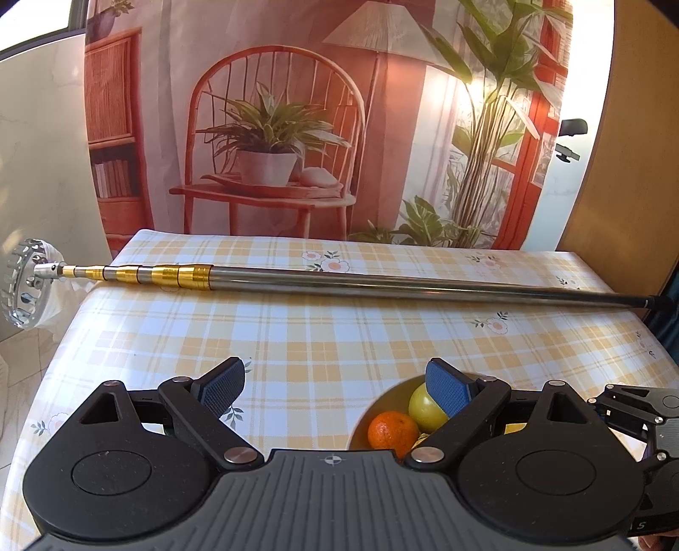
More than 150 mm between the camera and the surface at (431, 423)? yes
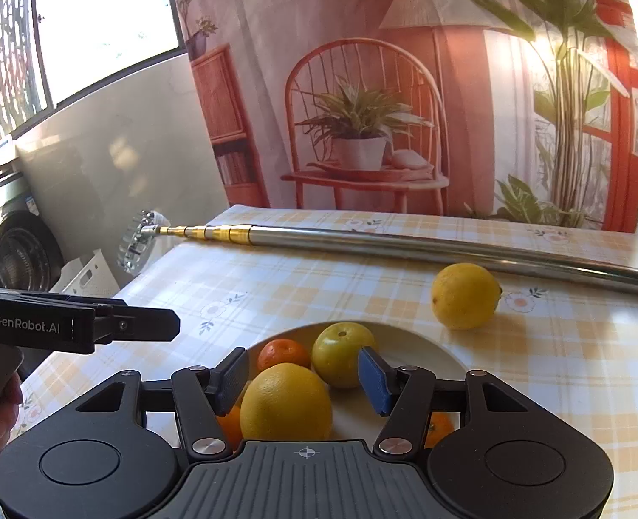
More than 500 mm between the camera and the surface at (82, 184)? yes
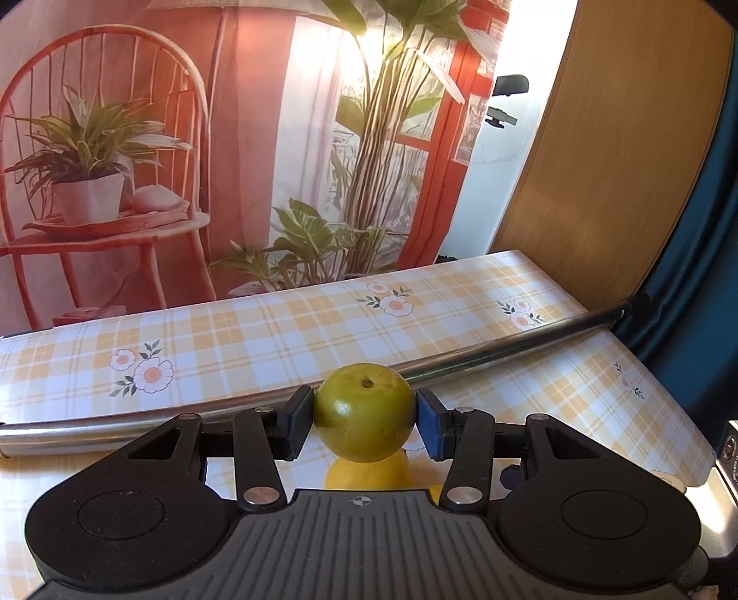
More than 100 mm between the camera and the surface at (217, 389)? yes
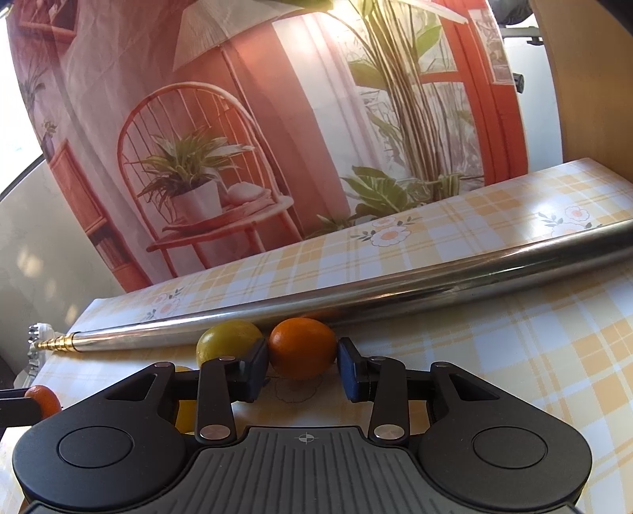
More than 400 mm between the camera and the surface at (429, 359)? no
